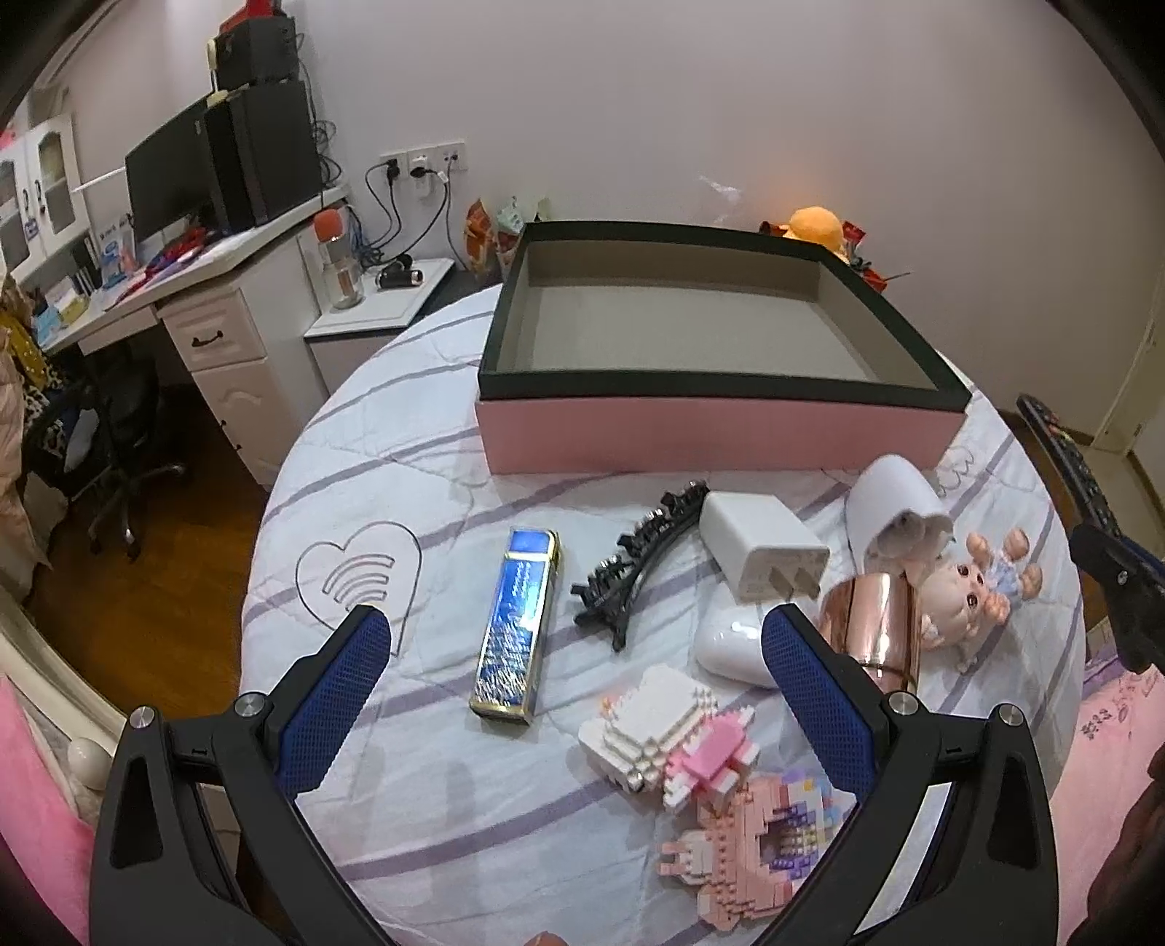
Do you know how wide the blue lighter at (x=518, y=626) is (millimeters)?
roughly 20 mm
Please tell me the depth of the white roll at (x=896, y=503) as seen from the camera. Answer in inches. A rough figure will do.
6 in, roughly.
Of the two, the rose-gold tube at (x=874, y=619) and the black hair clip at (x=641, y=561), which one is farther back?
The black hair clip lies farther out.
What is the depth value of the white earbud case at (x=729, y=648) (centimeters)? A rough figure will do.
That's 15 cm.
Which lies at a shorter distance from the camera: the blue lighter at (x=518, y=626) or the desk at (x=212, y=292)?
The blue lighter sits closer.
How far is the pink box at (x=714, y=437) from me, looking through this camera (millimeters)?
210 mm from the camera.
